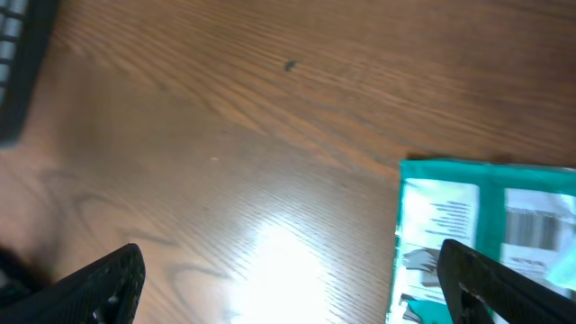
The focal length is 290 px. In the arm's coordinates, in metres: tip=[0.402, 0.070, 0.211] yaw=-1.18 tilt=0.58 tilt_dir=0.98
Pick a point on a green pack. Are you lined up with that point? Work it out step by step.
Green pack: pixel (500, 207)
Spot straight below the gripper: (359, 204)
Gap right in the picture ≈ 0.119 m
Gap up in the picture ≈ 0.003 m
Picture right, in the arm's axes = (cos(yaw), sin(yaw)) = (cos(-1.18), sin(-1.18)) = (0.381, -0.925)
Picture up, in the arm's axes = (-sin(yaw), cos(yaw)) = (0.925, 0.381)
Move = gap right × picture right + gap up × picture up = 0.119 × (0.381, -0.925) + 0.003 × (0.925, 0.381) = (0.048, -0.109) m
Goal = tip + move = (0.402, 0.070) + (0.048, -0.109) = (0.450, -0.039) m
Length of the move = √(0.048² + (-0.109)²) = 0.119 m
Lined up (within 0.02 m)? 0.119 ≥ 0.02, so no
